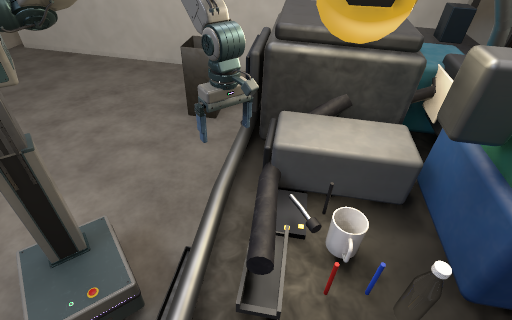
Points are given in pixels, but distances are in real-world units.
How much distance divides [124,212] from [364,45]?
5.930ft

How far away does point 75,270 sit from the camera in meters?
1.43

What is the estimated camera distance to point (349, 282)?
816 mm

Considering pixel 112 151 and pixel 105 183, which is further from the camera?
pixel 112 151

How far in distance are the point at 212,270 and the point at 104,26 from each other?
418.0 cm

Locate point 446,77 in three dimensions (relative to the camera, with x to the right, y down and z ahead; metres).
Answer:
(0.731, -0.316, 1.138)

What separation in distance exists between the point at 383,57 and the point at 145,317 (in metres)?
1.61

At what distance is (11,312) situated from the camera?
1.51m

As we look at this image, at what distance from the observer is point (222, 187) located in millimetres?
998

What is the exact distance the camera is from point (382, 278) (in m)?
0.83

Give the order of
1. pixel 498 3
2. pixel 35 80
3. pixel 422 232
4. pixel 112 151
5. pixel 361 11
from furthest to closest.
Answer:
pixel 35 80, pixel 112 151, pixel 498 3, pixel 422 232, pixel 361 11

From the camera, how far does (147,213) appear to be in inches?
80.63

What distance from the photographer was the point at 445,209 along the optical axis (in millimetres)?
906

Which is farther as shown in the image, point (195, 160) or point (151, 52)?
point (151, 52)

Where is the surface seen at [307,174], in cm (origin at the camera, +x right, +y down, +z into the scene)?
(17.6, 5.0, 101.4)

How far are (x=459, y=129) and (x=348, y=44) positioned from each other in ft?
1.62

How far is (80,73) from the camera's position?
371.9 centimetres

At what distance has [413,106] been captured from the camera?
1.32 meters

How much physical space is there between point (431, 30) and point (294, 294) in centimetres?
259.4

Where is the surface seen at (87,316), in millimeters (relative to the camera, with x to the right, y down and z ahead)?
(-746, 693, 1313)

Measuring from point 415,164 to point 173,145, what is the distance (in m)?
2.13

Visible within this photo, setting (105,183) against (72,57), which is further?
(72,57)

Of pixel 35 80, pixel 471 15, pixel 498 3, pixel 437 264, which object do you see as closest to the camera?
pixel 437 264
